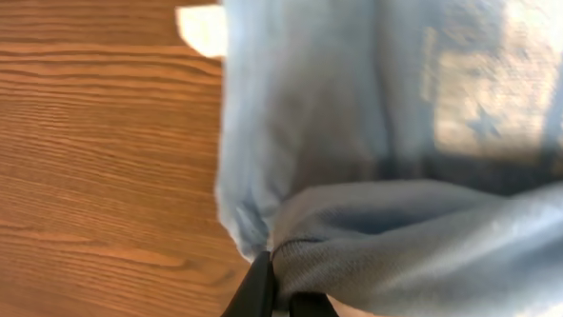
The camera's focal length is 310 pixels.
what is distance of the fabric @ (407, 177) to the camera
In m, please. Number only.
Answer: 0.174
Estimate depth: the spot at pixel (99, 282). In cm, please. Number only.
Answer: 29.0
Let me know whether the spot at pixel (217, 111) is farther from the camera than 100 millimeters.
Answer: yes
